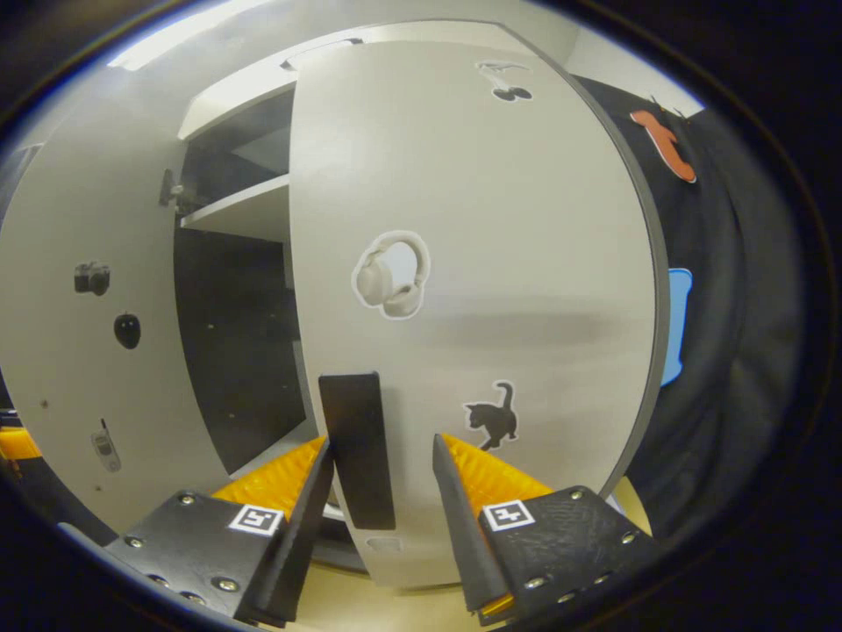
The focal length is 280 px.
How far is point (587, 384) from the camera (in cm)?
14.5
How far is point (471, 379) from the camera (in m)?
0.17
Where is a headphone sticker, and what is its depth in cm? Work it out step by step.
Pixel: (396, 299)
Opposite edges: (356, 265), (425, 280)
Size in the image = √((425 - 356)² + (280 - 265)²) = 71 px
True size ≈ 4.5 cm
Distance = focal length · true size / size in the image = 280 · 4.5 / 71 = 17.7 cm
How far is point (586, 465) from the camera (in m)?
0.15
